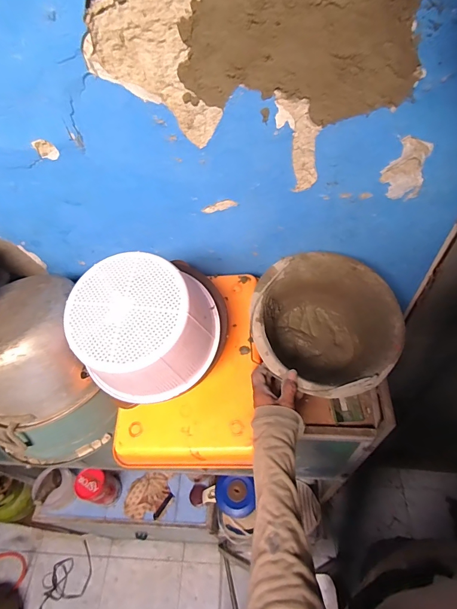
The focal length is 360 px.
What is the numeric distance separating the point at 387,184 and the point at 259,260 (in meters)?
0.278

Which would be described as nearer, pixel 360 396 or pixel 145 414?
pixel 145 414

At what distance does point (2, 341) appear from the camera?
1.697 ft

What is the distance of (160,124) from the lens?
521 mm

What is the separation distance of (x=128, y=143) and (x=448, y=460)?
6.782 ft

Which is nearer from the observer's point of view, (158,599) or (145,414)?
(145,414)

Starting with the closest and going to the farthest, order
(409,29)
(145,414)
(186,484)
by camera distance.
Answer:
(409,29) < (145,414) < (186,484)

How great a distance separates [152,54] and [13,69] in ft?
0.625

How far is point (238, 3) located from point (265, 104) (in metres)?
0.116

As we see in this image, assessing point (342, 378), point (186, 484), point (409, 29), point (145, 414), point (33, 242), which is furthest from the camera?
point (186, 484)

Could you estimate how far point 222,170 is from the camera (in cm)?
58.1

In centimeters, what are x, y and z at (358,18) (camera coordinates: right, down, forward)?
(14.7, -32.5, 40.6)

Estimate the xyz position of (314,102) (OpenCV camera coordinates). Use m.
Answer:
(0.116, -0.273, 0.483)

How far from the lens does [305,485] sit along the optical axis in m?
1.332

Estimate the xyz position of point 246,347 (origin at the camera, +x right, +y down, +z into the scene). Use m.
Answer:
(0.032, 0.074, 0.618)

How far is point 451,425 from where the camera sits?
1678 mm

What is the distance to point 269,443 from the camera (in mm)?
492

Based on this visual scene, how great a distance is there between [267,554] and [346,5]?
2.063 feet

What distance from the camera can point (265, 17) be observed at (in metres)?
0.412

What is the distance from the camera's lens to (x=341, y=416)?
655 mm

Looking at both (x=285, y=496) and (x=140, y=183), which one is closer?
(x=285, y=496)

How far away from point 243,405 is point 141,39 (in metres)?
0.529

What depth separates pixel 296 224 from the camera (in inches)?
26.28
